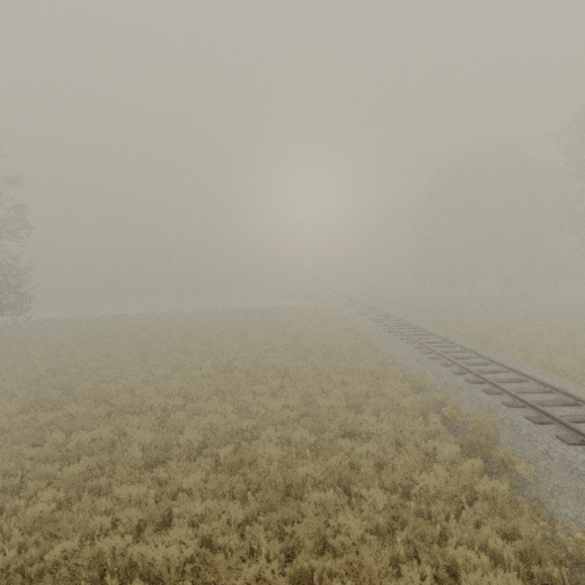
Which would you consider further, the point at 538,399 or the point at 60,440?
the point at 538,399

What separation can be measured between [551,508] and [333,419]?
5.90 metres

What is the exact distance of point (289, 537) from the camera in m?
7.50

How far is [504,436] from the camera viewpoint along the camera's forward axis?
1039cm

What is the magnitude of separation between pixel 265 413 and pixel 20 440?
683 centimetres

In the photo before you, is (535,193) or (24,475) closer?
(24,475)

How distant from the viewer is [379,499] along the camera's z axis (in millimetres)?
7912

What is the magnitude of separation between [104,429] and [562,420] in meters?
11.7

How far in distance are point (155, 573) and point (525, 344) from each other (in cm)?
2177

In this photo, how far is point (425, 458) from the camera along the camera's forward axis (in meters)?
9.49

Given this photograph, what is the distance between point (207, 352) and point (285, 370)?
4900mm

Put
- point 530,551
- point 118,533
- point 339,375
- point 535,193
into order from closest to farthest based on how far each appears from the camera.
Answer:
point 530,551 → point 118,533 → point 339,375 → point 535,193

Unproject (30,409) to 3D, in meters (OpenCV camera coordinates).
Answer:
(-8.79, 3.95, 14.04)

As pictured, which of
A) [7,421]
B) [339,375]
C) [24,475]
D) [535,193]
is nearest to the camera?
[24,475]

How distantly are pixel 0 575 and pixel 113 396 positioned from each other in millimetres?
8560

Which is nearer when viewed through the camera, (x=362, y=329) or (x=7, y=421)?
(x=7, y=421)

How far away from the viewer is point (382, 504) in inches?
303
